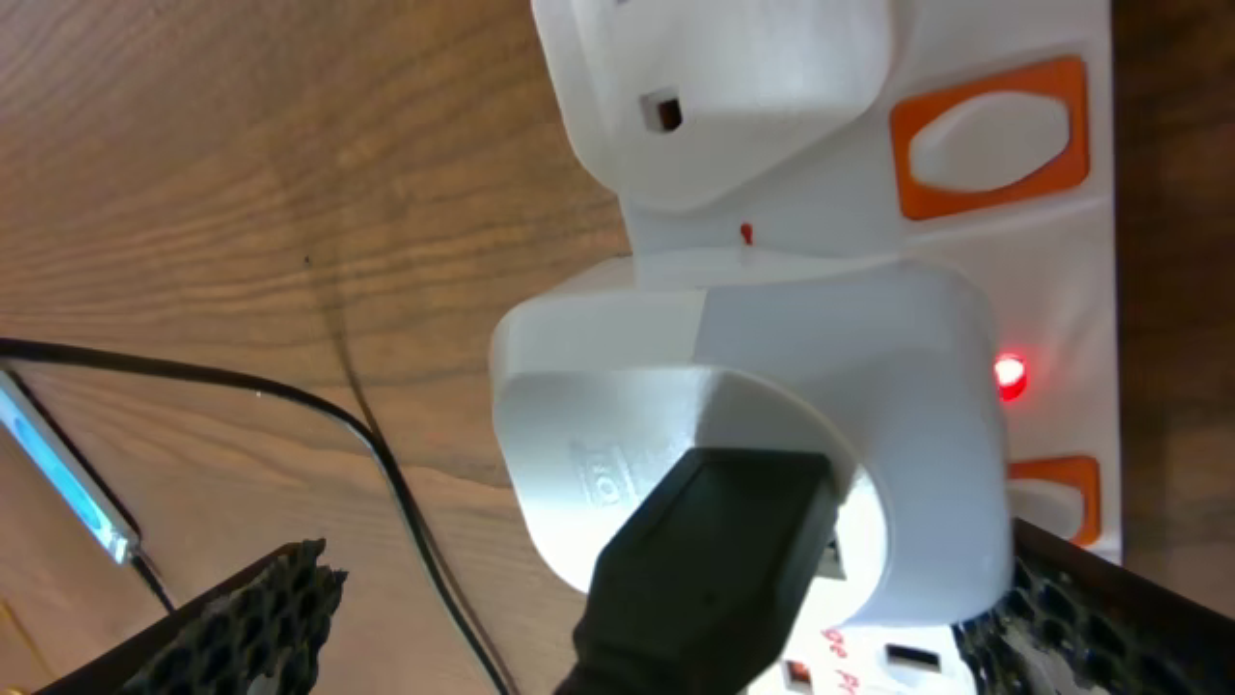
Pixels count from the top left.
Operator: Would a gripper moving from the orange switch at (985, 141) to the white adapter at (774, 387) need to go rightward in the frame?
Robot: no
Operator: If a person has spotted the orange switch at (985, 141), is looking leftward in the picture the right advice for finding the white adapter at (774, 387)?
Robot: yes
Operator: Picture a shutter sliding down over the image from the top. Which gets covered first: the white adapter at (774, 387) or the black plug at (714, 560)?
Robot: the white adapter
